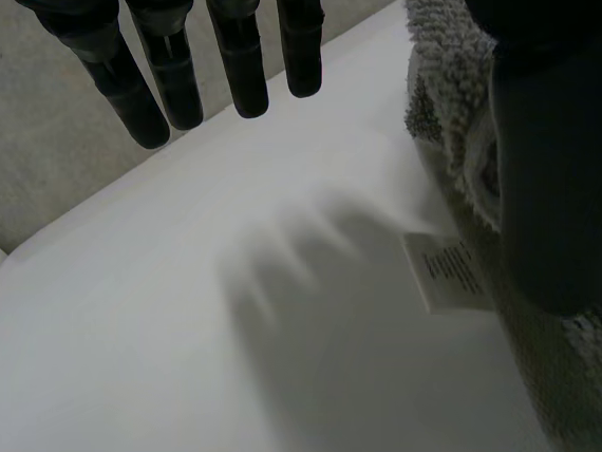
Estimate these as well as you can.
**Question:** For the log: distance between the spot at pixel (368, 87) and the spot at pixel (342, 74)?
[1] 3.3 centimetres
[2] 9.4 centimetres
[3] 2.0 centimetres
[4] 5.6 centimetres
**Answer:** [2]

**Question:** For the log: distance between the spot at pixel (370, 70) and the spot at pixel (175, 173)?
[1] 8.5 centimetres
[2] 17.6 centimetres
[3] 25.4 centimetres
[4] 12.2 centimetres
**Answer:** [3]

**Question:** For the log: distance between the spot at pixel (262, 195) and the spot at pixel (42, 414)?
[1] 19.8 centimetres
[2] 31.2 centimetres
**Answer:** [1]

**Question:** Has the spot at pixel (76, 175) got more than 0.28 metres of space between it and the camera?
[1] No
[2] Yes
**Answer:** [2]

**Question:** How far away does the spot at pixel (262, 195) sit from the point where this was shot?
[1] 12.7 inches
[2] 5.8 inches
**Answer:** [1]

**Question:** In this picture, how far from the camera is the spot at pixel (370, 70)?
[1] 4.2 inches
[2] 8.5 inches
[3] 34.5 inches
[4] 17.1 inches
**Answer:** [4]

